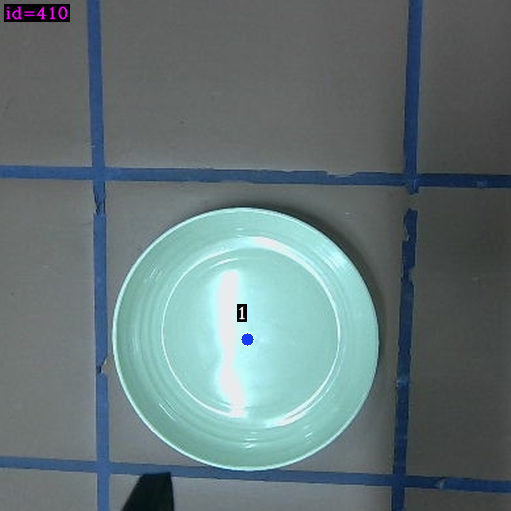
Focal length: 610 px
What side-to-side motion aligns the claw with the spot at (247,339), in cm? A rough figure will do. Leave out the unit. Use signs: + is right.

-6

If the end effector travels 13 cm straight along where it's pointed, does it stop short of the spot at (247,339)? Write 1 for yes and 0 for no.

1

